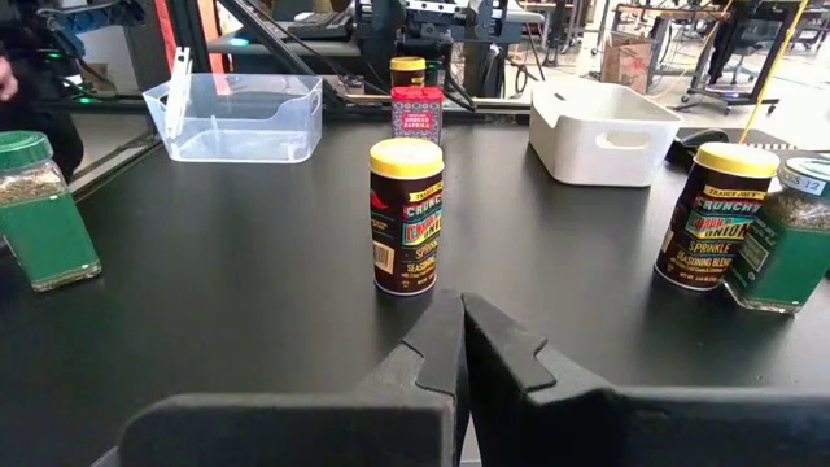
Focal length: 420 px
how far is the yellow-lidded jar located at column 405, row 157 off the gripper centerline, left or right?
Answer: Left 0.9 in.
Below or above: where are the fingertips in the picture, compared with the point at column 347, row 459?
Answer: Above.
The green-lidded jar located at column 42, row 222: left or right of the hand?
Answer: Left.
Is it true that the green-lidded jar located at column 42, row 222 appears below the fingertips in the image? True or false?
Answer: False.
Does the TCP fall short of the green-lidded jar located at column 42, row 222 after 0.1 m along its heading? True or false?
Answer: True.
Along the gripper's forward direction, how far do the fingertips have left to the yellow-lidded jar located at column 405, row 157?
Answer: About 7.1 in.
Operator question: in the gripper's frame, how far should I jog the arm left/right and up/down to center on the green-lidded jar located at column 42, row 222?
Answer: Left 11.1 in, then down 1.5 in.
